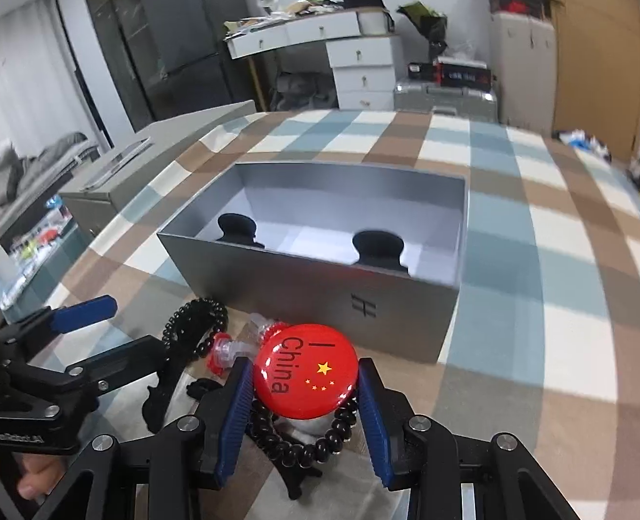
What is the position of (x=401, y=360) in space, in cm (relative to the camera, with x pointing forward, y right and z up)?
(15.8, 4.7, -5.6)

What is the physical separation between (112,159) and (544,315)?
680mm

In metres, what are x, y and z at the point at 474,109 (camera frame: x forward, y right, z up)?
(1.038, 0.660, 0.657)

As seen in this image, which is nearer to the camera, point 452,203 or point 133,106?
point 452,203

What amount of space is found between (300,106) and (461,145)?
1656mm

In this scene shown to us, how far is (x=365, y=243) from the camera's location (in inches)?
6.89

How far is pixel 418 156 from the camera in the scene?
1.115 feet

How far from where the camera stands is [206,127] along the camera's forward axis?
18.61 inches

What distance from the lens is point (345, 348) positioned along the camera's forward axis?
119 millimetres

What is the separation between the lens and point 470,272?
0.197 m

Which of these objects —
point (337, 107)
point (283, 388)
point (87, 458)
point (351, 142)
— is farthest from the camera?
point (337, 107)

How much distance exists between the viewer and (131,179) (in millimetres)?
374

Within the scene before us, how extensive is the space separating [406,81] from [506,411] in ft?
4.671

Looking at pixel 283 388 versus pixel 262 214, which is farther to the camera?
pixel 262 214

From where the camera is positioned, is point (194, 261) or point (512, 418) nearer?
point (512, 418)

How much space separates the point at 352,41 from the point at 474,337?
5.216ft

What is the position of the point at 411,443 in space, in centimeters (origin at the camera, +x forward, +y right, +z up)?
(6.8, 2.6, -5.0)

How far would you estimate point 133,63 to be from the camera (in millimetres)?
1719

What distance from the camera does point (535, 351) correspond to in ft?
0.468

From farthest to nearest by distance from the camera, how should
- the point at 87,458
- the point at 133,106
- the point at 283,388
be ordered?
1. the point at 133,106
2. the point at 283,388
3. the point at 87,458

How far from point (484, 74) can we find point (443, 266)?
1230 mm

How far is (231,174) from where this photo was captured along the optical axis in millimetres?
236

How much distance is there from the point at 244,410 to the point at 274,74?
7.403 feet
